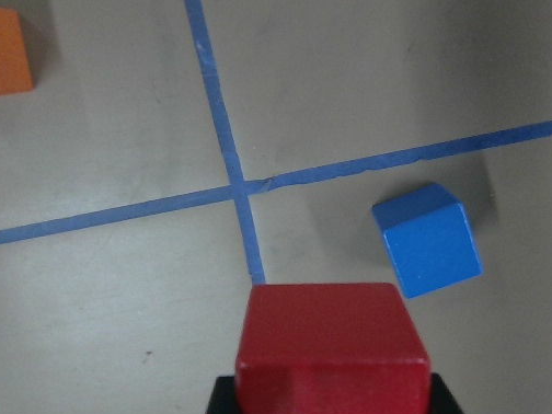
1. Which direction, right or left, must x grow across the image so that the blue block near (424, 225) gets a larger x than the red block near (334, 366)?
right
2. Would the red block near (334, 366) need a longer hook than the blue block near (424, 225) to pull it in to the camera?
no
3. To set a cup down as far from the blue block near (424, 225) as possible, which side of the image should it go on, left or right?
left
